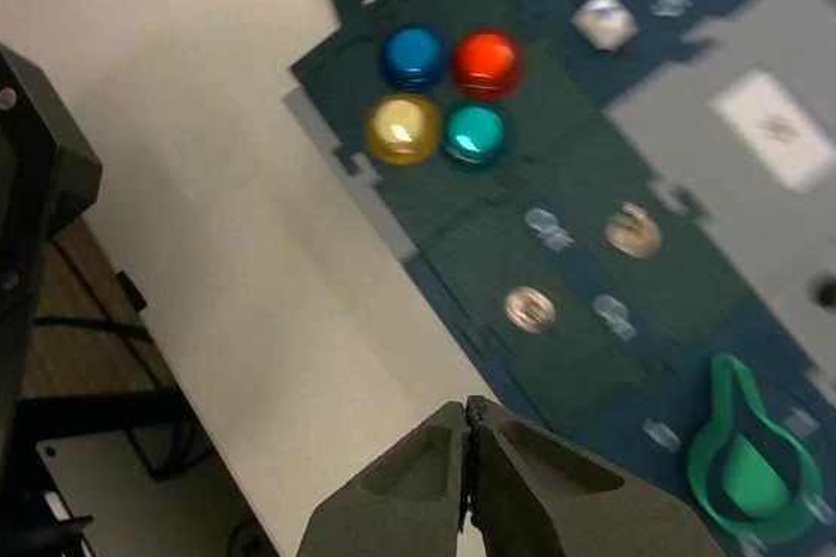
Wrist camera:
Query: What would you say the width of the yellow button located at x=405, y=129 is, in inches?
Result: I'd say 1.2 in.
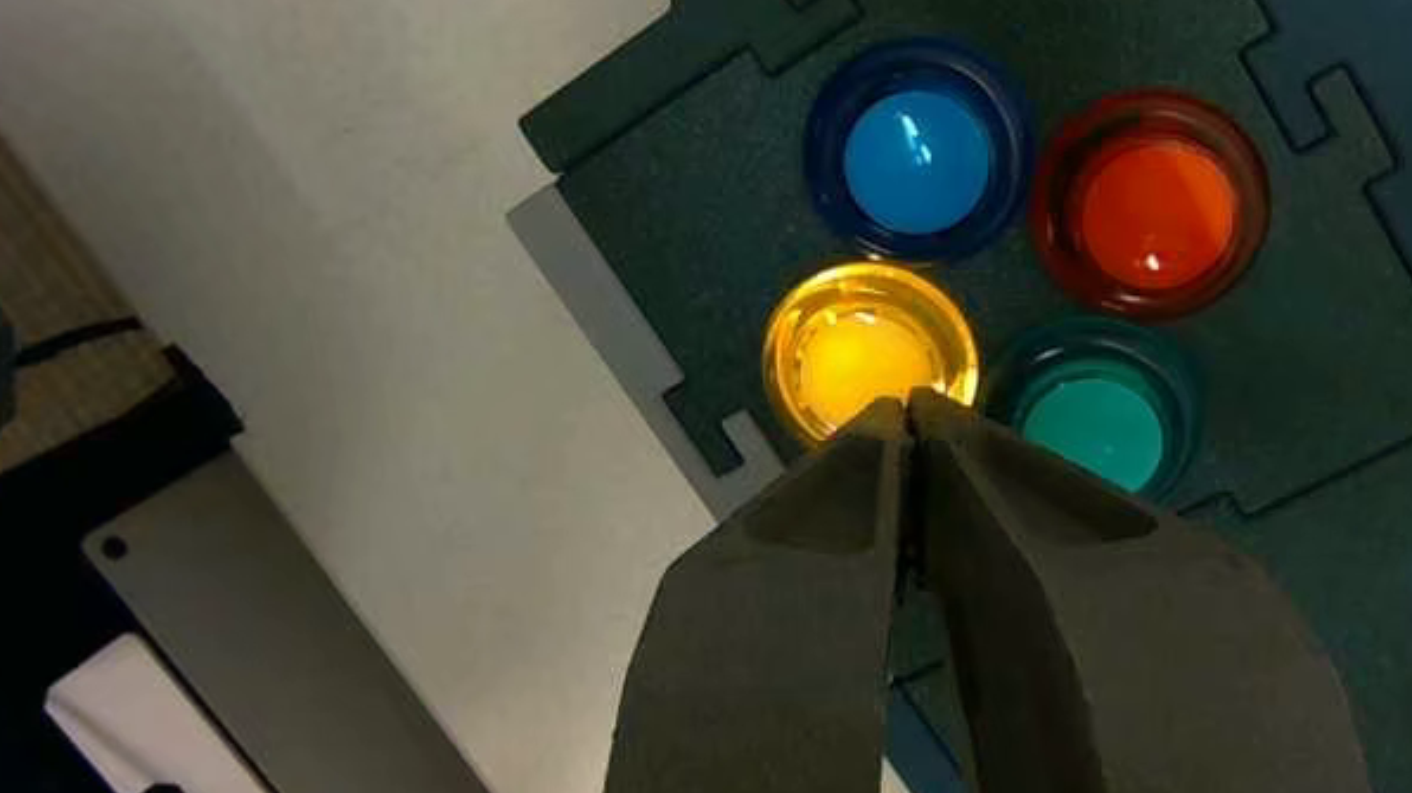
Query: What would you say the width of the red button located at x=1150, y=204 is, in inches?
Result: I'd say 1.3 in.
